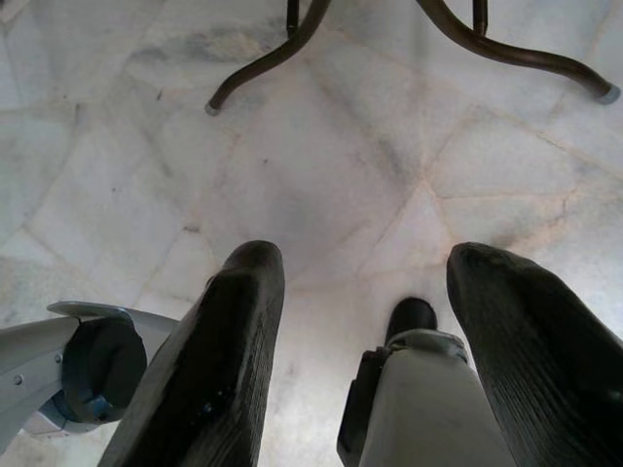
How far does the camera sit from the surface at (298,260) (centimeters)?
Its depth is about 65.5 cm.
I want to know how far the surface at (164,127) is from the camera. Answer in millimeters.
The depth is 756 mm.
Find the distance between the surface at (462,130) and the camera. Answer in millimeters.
About 621 mm.
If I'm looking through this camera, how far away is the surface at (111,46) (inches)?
The surface at (111,46) sits about 32.7 in away.
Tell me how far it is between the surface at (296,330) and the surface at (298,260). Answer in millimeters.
Close to 114 mm.
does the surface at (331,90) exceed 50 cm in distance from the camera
Yes
